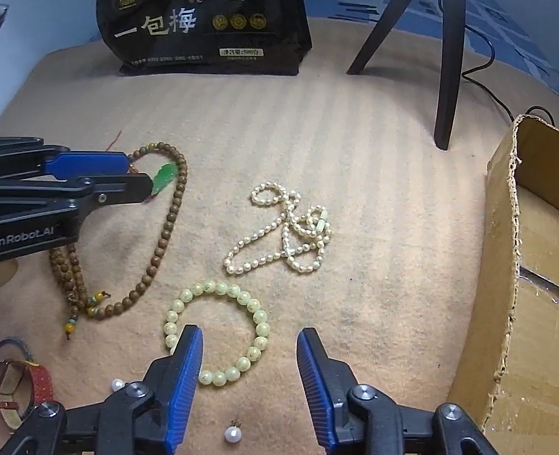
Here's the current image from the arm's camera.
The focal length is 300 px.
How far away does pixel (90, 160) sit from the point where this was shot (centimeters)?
I'd say 16.3 cm.

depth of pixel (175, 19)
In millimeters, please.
258 mm.

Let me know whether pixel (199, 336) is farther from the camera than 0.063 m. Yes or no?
yes

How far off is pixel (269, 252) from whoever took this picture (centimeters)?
Depth: 18.4 cm.

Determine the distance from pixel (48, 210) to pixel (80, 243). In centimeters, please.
My estimate is 12.2 cm.

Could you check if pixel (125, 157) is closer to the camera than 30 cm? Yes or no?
yes

